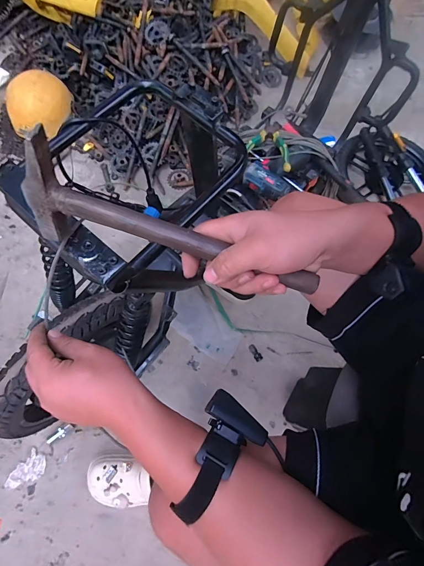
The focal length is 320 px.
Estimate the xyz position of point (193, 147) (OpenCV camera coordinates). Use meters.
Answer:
(-0.035, -0.252, 0.600)

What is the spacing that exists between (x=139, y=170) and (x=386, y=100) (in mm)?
1188

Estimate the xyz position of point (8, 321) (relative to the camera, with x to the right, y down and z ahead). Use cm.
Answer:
(-61.9, 11.8, 97.4)

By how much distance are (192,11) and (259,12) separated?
1.364 ft

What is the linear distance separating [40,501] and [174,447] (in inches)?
30.12

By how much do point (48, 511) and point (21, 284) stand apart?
0.637 m

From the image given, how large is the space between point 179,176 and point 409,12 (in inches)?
69.27

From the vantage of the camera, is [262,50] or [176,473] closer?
[176,473]

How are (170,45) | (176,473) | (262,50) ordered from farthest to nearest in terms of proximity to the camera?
(262,50)
(170,45)
(176,473)

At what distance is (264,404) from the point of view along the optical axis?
91.9cm

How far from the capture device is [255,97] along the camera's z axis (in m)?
1.383

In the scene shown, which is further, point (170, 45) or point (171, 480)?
point (170, 45)

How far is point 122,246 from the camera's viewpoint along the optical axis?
106.2 centimetres

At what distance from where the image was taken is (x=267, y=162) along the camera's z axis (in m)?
0.798

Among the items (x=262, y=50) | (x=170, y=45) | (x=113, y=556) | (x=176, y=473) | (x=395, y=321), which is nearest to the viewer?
(x=176, y=473)

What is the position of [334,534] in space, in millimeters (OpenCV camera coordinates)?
(110, 225, 288)

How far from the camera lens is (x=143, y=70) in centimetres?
118.0

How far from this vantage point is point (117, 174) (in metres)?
1.151

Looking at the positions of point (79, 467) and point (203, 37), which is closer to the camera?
point (79, 467)

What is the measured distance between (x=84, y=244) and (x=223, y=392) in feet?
0.747

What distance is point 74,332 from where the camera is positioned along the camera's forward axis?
0.570m

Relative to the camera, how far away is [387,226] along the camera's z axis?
1.040 feet

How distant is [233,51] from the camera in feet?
4.159
